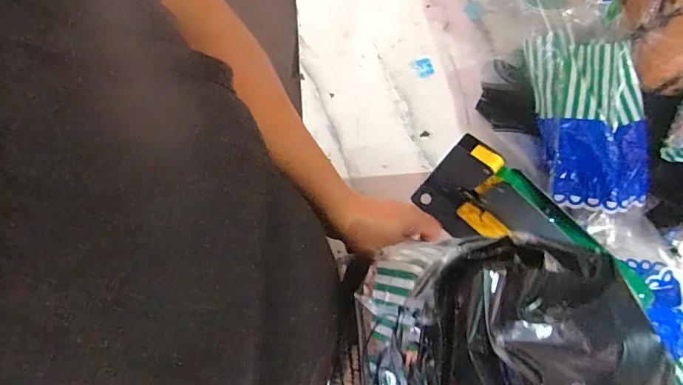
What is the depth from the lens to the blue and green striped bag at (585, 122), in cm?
48.1
